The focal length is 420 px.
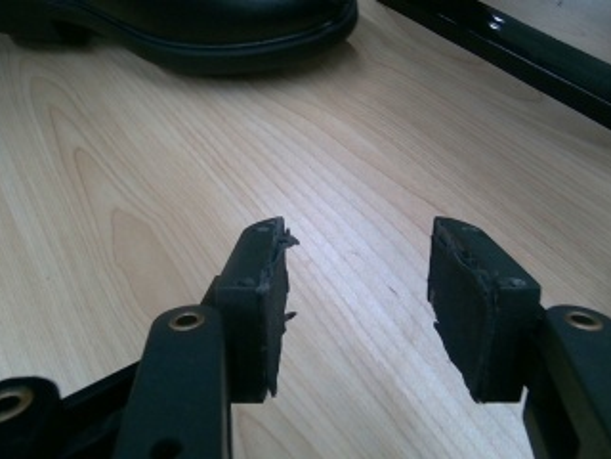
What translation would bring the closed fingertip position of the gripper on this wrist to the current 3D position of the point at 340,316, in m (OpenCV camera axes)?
(0.001, 0.031, 0.068)

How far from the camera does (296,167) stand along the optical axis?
0.225m

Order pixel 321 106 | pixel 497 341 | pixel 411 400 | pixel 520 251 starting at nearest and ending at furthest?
pixel 497 341 → pixel 411 400 → pixel 520 251 → pixel 321 106

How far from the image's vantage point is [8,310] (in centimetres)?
20.6

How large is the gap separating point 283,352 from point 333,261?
1.85 inches

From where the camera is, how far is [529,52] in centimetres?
23.1

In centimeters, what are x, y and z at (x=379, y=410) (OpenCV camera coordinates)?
(2.9, 7.0, 15.9)

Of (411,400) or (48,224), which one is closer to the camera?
(411,400)

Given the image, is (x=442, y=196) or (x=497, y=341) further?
(x=442, y=196)

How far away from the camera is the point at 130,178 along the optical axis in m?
0.238

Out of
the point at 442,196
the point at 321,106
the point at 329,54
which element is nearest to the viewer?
the point at 442,196

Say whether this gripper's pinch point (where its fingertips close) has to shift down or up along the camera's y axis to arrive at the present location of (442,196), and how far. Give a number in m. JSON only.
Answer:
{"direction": "up", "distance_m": 0.023}

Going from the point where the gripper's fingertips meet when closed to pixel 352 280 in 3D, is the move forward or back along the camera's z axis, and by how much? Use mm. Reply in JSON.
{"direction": "forward", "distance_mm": 76}

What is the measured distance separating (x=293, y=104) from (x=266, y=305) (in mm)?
197

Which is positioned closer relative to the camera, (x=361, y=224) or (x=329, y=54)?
(x=361, y=224)

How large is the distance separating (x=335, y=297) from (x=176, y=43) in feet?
0.583

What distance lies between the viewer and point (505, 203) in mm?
196

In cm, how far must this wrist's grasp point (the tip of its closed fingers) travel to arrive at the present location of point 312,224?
9.5

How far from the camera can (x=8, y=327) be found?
0.659 feet

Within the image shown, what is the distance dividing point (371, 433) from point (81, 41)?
325mm

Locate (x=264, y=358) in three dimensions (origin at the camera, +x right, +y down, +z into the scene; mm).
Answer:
(-7, 23, 75)

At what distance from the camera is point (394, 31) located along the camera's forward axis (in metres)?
0.273

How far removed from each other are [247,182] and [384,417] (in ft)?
0.437

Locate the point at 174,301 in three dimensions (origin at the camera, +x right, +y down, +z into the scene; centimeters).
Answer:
(-6.0, 3.3, 19.5)

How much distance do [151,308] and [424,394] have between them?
0.126m

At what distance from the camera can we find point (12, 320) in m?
0.203

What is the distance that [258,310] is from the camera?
73 mm
